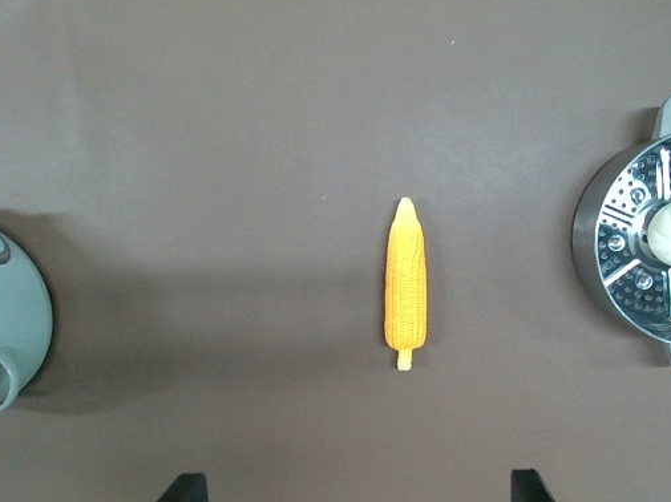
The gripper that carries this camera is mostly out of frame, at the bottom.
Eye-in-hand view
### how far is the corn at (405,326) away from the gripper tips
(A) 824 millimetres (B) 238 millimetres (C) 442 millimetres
(C) 442 millimetres

